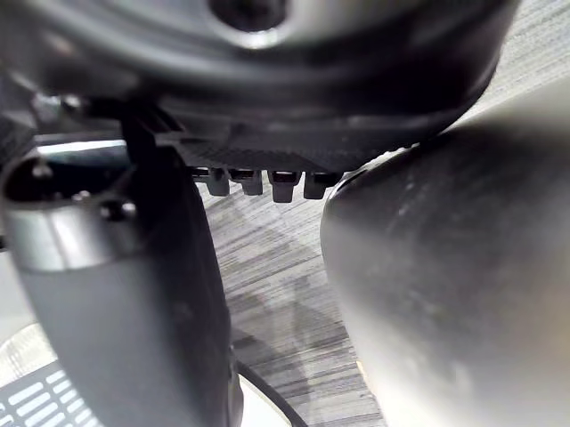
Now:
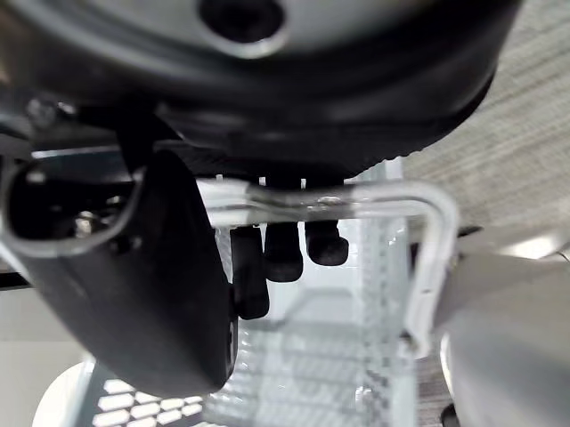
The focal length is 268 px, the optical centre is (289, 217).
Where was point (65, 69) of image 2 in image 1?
on the gripper
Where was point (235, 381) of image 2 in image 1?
hidden
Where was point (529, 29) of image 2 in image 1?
out of view
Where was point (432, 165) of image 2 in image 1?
hidden
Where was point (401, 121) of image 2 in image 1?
on the gripper
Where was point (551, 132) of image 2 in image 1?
hidden
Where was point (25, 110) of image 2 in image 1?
on the gripper
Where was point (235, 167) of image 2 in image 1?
on the gripper
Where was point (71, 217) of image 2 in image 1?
on the gripper
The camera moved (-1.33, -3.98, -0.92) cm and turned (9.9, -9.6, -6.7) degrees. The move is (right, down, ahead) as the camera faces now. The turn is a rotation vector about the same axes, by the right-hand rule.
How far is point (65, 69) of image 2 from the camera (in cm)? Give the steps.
In image 1: it moves with the camera, so can't triangulate
Depth by eye: about 4.0 cm
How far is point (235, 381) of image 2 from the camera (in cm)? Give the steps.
In image 1: hidden, so can't triangulate
Depth by eye: about 36.9 cm
